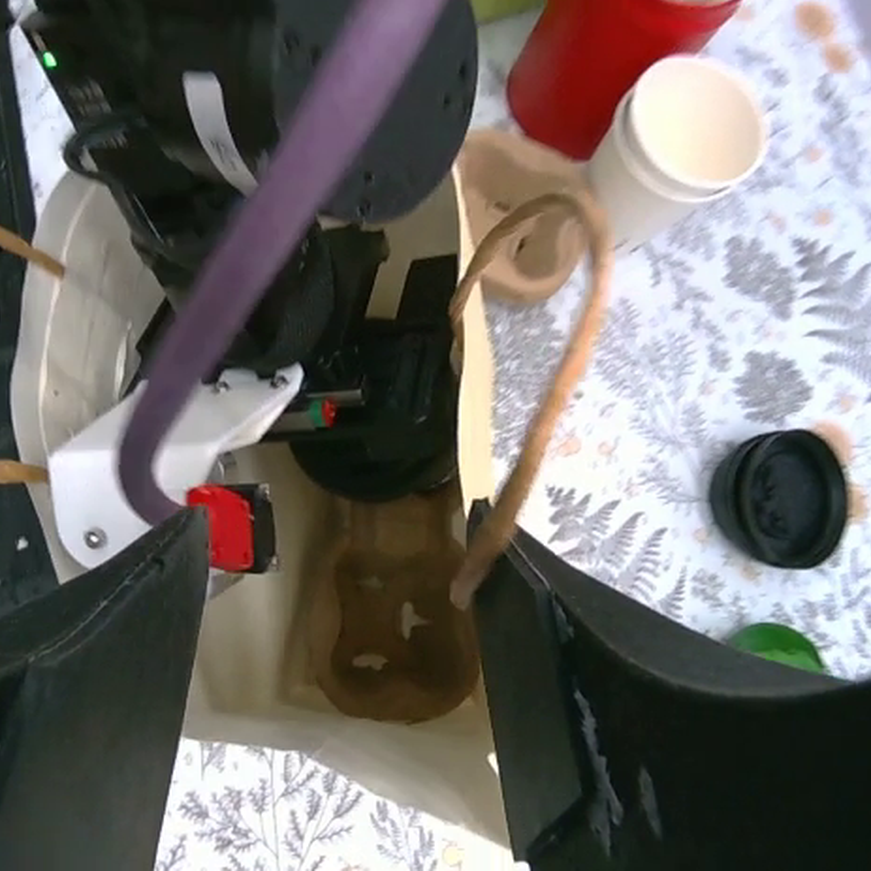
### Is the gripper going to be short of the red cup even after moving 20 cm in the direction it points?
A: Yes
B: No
A

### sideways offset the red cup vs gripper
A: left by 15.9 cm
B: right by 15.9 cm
B

